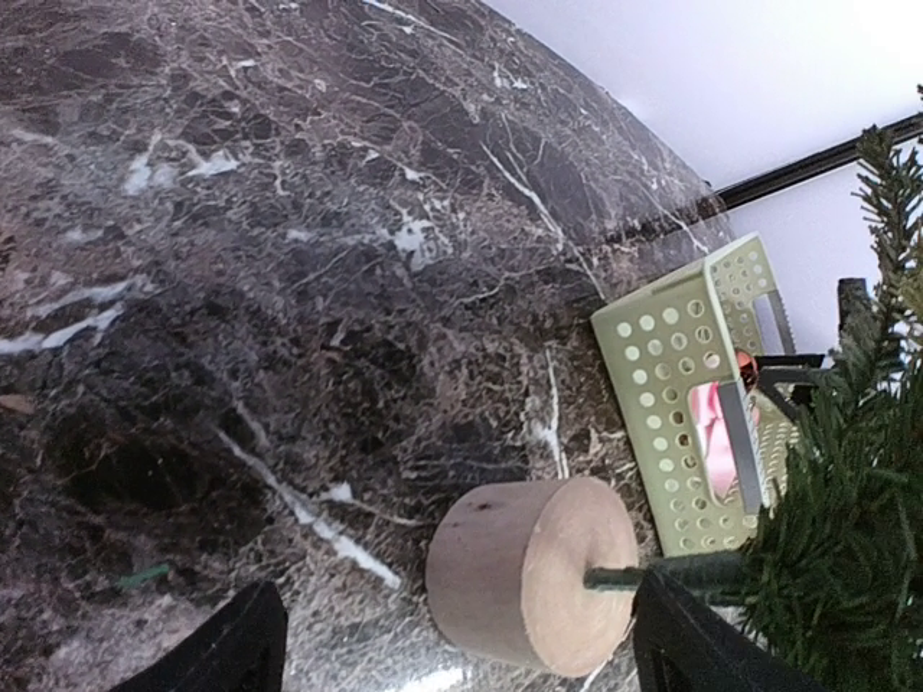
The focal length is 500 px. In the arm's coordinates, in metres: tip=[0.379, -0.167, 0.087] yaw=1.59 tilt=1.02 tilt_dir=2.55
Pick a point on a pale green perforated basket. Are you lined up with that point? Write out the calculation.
Pale green perforated basket: pixel (668, 338)
Going straight down, the gripper lands at: (303, 577)
Offset right in the picture ≈ 0.183 m
Offset up in the picture ≈ 0.115 m
Picture right, in the arm's axes = (cos(yaw), sin(yaw)) = (cos(1.59), sin(1.59)) = (-0.019, 1.000)
Picture up, in the arm's axes = (-sin(yaw), cos(yaw)) = (-1.000, -0.019)
Move = offset right · picture right + offset up · picture up = 0.183 · (-0.019, 1.000) + 0.115 · (-1.000, -0.019) = (-0.118, 0.181) m
Goal = tip + move = (0.379, -0.167) + (-0.118, 0.181) = (0.261, 0.014) m
Length of the move = √((-0.118)² + 0.181²) = 0.216 m
Lined up (within 0.02 m)? 0.216 ≥ 0.02, so no
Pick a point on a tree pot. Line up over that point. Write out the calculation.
Tree pot: pixel (514, 548)
Going straight down, the gripper lands at: (303, 577)
Offset right in the picture ≈ 0.053 m
Offset up in the picture ≈ 0.011 m
Picture right, in the arm's axes = (cos(yaw), sin(yaw)) = (cos(1.59), sin(1.59)) = (-0.019, 1.000)
Picture up, in the arm's axes = (-sin(yaw), cos(yaw)) = (-1.000, -0.019)
Move = offset right · picture right + offset up · picture up = 0.053 · (-0.019, 1.000) + 0.011 · (-1.000, -0.019) = (-0.012, 0.053) m
Goal = tip + move = (0.379, -0.167) + (-0.012, 0.053) = (0.367, -0.114) m
Length of the move = √((-0.012)² + 0.053²) = 0.054 m
Lined up before the move (within 0.02 m)? 0.054 ≥ 0.02, so no
